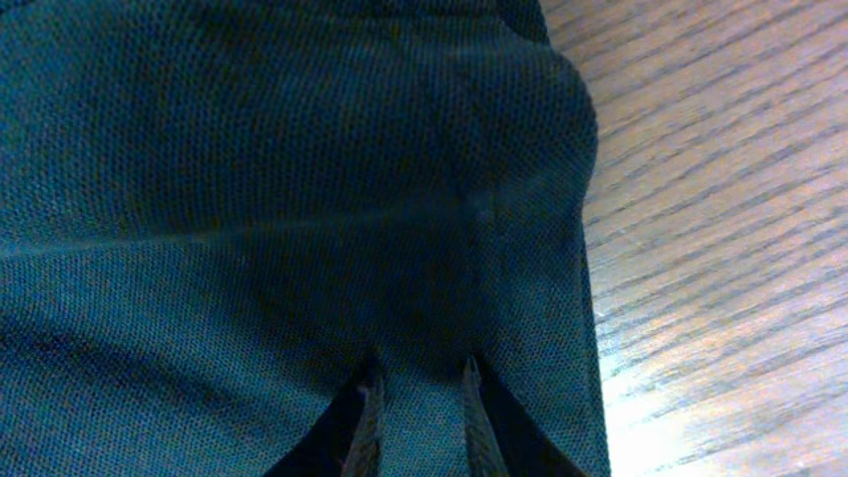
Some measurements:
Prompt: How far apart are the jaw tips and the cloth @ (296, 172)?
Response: Around 5.4 cm, I'd say.

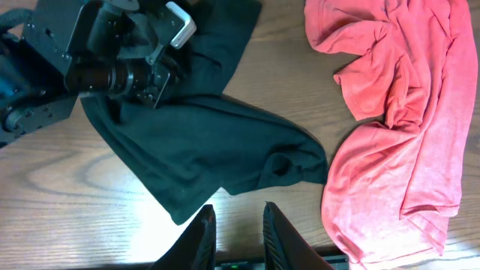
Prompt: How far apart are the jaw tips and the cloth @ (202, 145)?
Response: Around 31.8 cm, I'd say.

